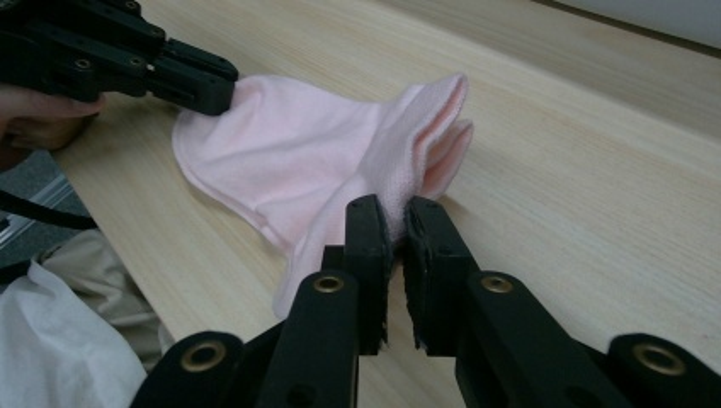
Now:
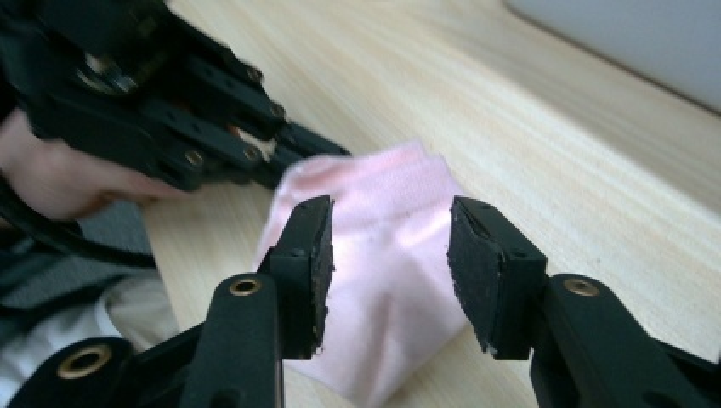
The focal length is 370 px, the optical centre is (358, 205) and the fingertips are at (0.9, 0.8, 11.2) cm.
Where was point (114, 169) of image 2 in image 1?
[14, 91]
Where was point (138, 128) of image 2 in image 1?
[24, 37]
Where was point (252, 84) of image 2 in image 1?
[130, 11]
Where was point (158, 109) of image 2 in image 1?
[44, 27]
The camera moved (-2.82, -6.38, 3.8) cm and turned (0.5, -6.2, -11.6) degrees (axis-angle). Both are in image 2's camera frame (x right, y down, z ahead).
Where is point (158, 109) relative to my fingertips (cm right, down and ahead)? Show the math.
In image 1: (44, 27)
Lens distortion: small
With the camera's turn undone = (44, 27) rotated by (-0.5, 6.2, 11.6) degrees = (145, -7)
Shift in y = -7 - 109 = -116 px
Pixels from centre = -7 - 205 = -212 px
Depth = (focal length * move down - pixels from centre * move ahead) / shift = (370 * (-6.38) - (-212) * 3.8) / (-116) = (-2360.6 - (-805.6)) / (-116) = -1555 / (-116) = 13.4 cm
Right of the camera = (x - centre x) * depth / focal length = (158 - 358) * 13.4 / 370 = -7.2 cm
Down from the camera = (y - centre y) * depth / focal length = (109 - 205) * 13.4 / 370 = -3.5 cm
From the fingertips = (right, down, depth) - fingertips = (-7.2, -3.5, 13.4) - (0.9, 0.8, 11.2) = (-8.1, -4.3, 2.2) cm
Between the fingers? no
